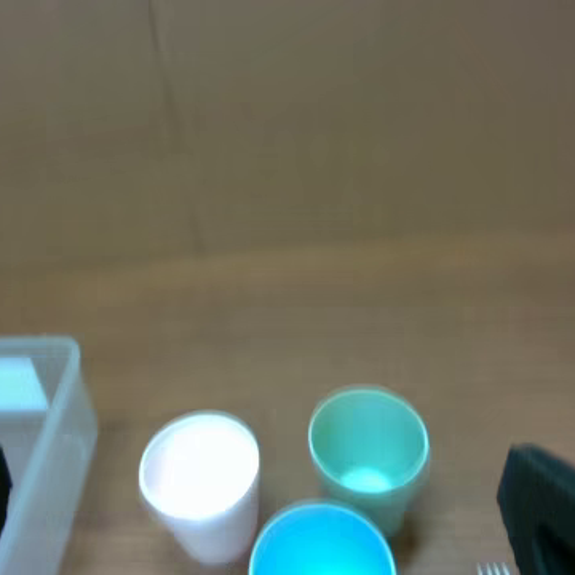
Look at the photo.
**In the wrist-mounted camera's picture, how far above or below the tool's aim does the blue bowl at pixel (320, 540) appear (mm)?**
down 198 mm

**Is the blue bowl at pixel (320, 540) left or right of the gripper, and by how much (mm)?**
right 44 mm

**Before grasping the green cup at pixel (366, 430), does the gripper need to go left? Return a boolean.**
false

**How much reach is still needed along the approach axis to get level with the blue bowl at pixel (320, 540) (mm)?**
around 148 mm

